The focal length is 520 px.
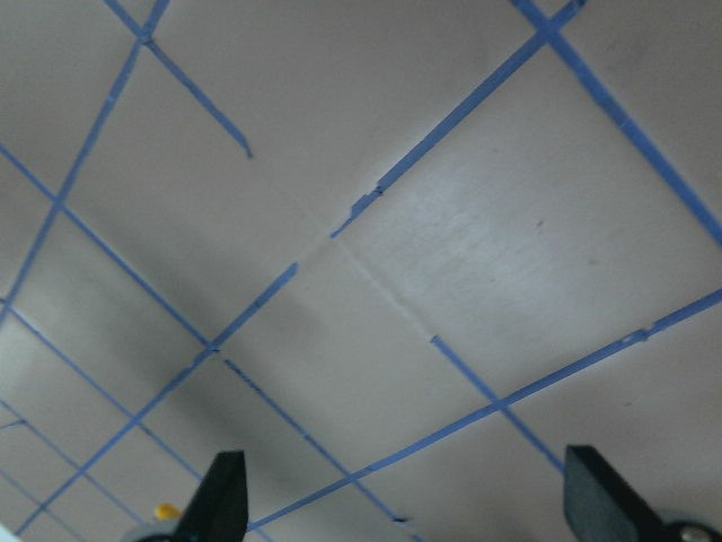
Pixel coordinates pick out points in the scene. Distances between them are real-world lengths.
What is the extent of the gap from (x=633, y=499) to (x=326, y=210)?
39.7 cm

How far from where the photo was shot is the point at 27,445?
3.005 feet

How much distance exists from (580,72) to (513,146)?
67mm

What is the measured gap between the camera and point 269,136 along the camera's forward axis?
46.6cm

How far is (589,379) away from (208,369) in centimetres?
43.7

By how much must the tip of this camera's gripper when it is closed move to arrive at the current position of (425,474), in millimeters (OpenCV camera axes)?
(62, 180, 457)

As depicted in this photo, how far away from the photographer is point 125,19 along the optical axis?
1.489 feet

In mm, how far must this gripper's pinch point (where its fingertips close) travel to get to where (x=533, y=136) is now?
308

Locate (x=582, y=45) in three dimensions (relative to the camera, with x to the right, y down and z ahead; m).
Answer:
(0.150, -0.155, 0.357)

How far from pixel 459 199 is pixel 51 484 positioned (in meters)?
0.96

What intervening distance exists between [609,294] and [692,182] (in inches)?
4.22

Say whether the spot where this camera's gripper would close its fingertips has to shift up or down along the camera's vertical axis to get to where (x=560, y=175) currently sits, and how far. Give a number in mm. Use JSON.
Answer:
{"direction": "up", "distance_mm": 133}

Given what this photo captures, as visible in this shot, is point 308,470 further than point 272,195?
Yes

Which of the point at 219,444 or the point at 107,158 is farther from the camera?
the point at 219,444

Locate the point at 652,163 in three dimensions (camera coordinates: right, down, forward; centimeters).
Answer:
(21.0, -8.0, 37.9)

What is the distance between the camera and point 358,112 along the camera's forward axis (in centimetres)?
43.0

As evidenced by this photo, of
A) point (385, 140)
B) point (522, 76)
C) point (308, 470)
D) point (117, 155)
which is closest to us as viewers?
point (522, 76)

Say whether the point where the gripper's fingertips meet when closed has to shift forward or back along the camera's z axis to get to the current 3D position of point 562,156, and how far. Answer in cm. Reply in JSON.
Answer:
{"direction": "forward", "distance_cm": 23.6}

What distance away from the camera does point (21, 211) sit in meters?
0.62

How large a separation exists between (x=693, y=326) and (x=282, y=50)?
40.3cm

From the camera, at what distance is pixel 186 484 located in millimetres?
809

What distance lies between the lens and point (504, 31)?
368 millimetres

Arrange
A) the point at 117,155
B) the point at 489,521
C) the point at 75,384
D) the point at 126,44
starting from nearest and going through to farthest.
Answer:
1. the point at 126,44
2. the point at 117,155
3. the point at 489,521
4. the point at 75,384

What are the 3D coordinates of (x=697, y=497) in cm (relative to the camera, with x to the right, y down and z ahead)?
(32.6, 21.8, 50.7)

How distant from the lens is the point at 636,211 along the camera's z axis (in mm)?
399

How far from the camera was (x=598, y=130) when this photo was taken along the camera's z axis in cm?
38.0

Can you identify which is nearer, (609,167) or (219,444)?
(609,167)
